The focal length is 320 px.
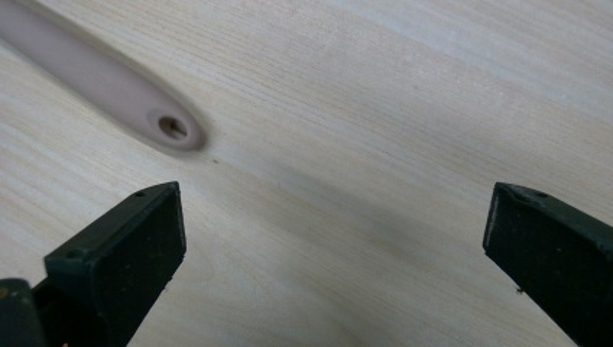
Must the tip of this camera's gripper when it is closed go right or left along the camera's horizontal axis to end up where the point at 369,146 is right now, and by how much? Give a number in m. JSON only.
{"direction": "right", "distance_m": 0.018}

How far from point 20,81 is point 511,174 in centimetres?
22.1

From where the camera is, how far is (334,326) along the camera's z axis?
0.133 metres

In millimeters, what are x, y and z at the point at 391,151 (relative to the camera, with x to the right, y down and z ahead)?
(36, -9, 131)

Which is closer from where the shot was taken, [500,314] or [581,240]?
[581,240]

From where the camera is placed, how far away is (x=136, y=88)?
14.0cm

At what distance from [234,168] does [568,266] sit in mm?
114

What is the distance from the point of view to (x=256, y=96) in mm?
136

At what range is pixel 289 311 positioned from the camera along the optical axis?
13.5cm

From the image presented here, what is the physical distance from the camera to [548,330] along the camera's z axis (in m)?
0.126

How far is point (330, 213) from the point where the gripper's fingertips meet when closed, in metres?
0.024

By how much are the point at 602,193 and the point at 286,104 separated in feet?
0.433

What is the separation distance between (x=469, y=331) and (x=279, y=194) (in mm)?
97

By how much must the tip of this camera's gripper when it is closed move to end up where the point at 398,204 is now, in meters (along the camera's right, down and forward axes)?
(0.030, 0.007, 0.019)

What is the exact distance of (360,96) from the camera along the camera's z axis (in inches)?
5.20

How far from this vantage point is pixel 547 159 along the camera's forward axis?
126mm

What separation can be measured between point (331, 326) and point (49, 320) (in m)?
0.105

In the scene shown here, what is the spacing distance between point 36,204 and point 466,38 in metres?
0.204

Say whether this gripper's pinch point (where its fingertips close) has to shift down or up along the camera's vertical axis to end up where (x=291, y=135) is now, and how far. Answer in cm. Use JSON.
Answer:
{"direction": "up", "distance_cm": 2.3}

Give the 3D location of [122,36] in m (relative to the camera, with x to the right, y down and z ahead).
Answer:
(-0.083, -0.062, 0.141)

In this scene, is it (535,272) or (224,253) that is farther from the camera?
(224,253)

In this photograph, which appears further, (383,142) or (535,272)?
(383,142)

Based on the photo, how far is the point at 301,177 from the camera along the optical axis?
13.4 cm

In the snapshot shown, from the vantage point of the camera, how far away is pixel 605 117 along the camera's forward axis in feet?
0.408

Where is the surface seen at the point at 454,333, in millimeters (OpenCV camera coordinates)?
(62, 66, 129)
